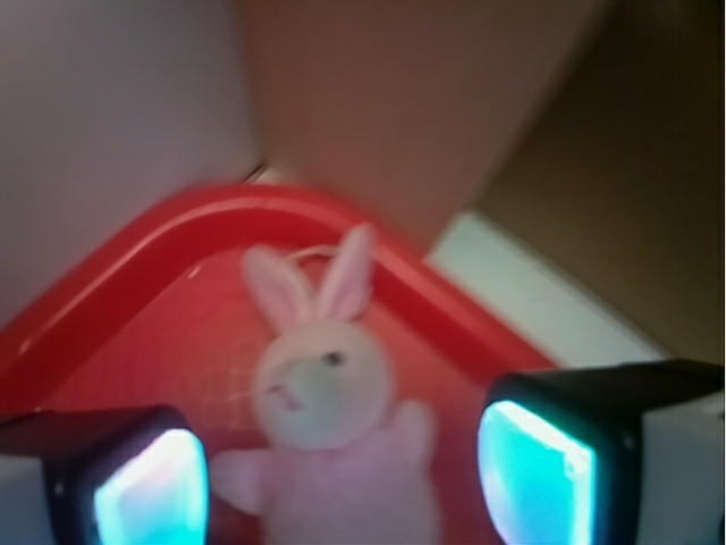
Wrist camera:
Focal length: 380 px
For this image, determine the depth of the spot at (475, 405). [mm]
Around 119 mm.
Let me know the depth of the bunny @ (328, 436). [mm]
It's roughly 93 mm from the lens.
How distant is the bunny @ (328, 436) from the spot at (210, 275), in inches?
Approximately 2.9 in.
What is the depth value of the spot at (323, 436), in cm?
The spot at (323, 436) sits about 9.3 cm away.
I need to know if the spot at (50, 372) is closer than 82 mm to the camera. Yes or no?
No
